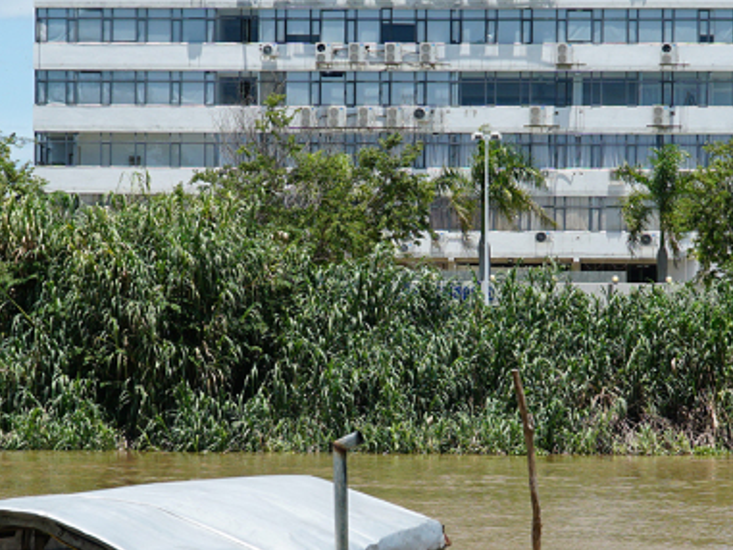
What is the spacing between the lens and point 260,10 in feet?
211

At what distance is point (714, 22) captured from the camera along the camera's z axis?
62.6 meters

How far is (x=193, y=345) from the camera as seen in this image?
1241 inches

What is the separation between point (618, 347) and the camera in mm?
32084

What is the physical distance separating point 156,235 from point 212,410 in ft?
11.1

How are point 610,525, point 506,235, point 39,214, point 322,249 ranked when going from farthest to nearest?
point 506,235 → point 322,249 → point 39,214 → point 610,525

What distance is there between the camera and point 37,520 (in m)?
5.97

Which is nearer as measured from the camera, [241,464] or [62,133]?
[241,464]

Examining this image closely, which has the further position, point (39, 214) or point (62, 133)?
point (62, 133)

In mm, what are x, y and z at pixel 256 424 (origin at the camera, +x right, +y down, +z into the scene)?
(-1963, 2671, 30763)

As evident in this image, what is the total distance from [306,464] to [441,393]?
14.3 ft

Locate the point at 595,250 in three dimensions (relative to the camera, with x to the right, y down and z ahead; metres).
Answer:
(8.31, -0.86, 62.57)

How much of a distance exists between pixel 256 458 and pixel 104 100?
123 feet

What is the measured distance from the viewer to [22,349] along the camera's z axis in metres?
31.0

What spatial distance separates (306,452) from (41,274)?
597 centimetres

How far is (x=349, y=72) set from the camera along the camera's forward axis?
209 feet

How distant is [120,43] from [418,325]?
1362 inches

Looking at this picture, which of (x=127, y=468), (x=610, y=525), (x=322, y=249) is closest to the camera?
(x=610, y=525)

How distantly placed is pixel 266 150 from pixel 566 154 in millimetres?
12193

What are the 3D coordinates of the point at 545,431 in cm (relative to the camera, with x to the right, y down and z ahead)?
(324, 284, 3103)

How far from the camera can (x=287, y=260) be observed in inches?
1289

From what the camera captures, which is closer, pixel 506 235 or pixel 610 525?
pixel 610 525

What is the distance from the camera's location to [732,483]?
26.2 meters
